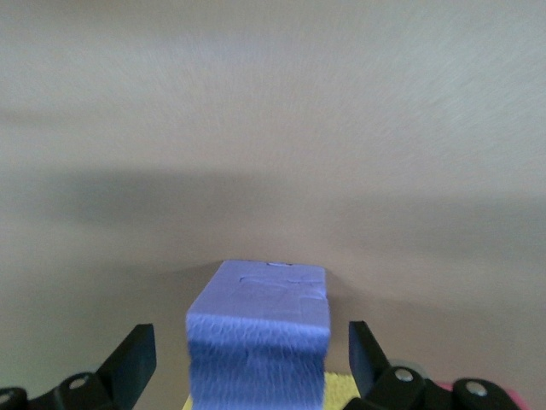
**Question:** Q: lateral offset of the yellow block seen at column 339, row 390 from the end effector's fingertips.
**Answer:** Right 0.05 meters.

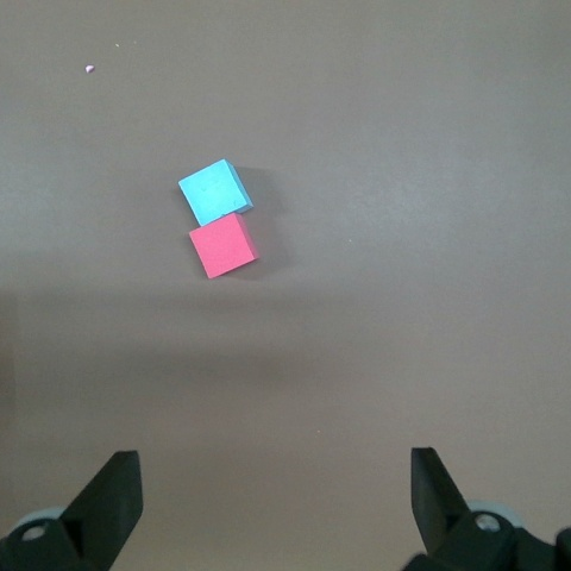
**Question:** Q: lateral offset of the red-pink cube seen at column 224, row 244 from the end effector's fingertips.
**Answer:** Left 0.08 meters.

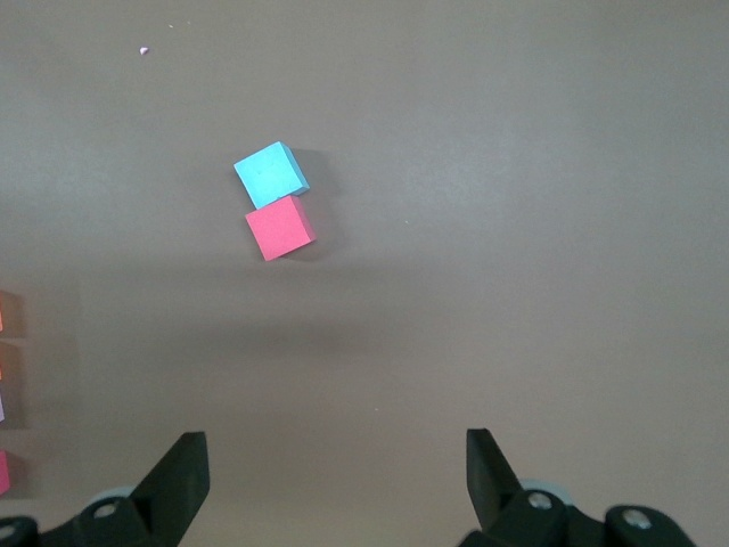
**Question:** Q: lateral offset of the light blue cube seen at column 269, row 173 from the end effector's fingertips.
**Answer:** Left 0.10 meters.

